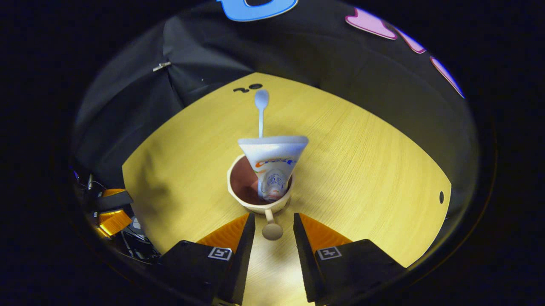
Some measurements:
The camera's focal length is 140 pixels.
How far would I have to move to get from the spot at (177, 126) to the spot at (292, 129) in a straight line in metres? Digits only.

0.452

What depth does the camera see the spot at (241, 114) at in metres? Digits only.

0.393

Give me the direct distance from the spot at (300, 193) to the spot at (241, 114). In metres, please. Digits only.

0.306

How much is the distance from the spot at (185, 220) to the spot at (229, 164) in metres? Digits only.

0.193

Report the depth value at the spot at (292, 129). In metres, please. Digits only.

0.331

The spot at (177, 126) and the spot at (185, 220): which one is nearer to the camera?

spot at (185, 220)

Can you see whether the spot at (229, 164) or the spot at (300, 193) is farther from the camera?

spot at (229, 164)

What's the camera's distance to the spot at (353, 238) in metres? Digits only.

0.181

